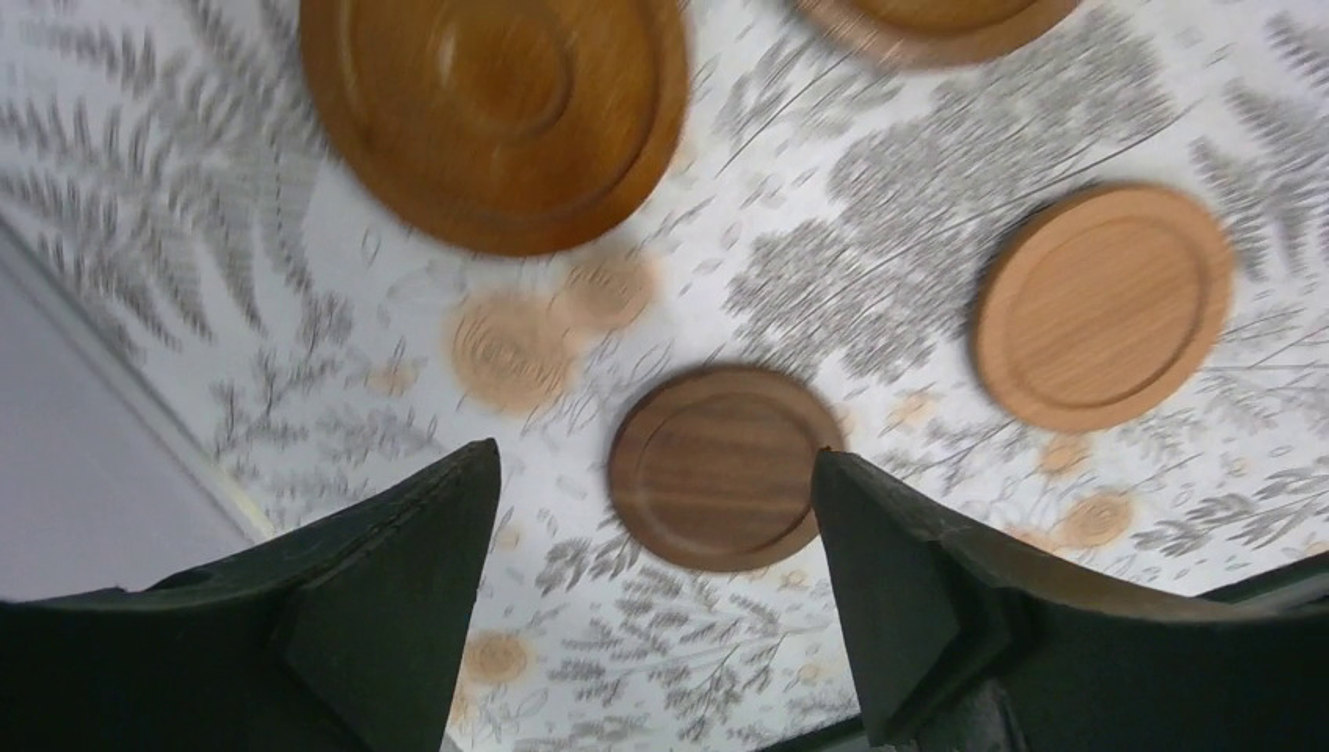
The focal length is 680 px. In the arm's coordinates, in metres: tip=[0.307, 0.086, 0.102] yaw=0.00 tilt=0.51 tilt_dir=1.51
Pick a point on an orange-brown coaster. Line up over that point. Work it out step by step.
Orange-brown coaster: at (1105, 298)
Where the gripper would land: (652, 342)
Offset right in the picture: about 0.156 m
Offset up in the picture: about 0.017 m
Picture right, in the arm's axes = (cos(yaw), sin(yaw)) = (cos(0.00), sin(0.00)) = (1.000, 0.000)
Picture up, in the arm's axes = (-sin(yaw), cos(yaw)) = (0.000, 1.000)
Move = offset right * picture right + offset up * picture up = 0.156 * (1.000, 0.000) + 0.017 * (0.000, 1.000) = (0.156, 0.017) m
Goal = tip + move = (0.307, 0.086) + (0.156, 0.017) = (0.463, 0.103) m
Length of the move = sqrt(0.156^2 + 0.017^2) = 0.157 m
Lined up already (within 0.02 m)? 0.157 >= 0.02, so no
